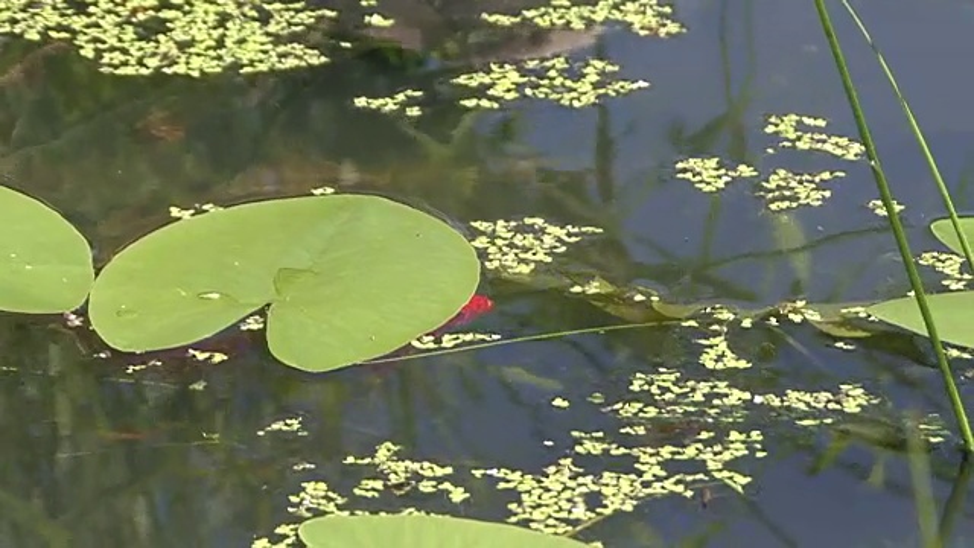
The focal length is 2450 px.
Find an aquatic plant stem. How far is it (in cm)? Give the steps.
Position in the image: (524, 338)
Edges: (362, 363), (679, 320)
Span in the image = √((679 - 362)² + (363 - 320)²) = 320 px
Physical span ≈ 14.0 cm
Distance = focal length × physical span / span in the image = 2450 × 14.0 / 320 = 107.2 cm
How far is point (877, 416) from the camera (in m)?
1.016
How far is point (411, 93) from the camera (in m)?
1.290
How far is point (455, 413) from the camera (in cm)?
102.3
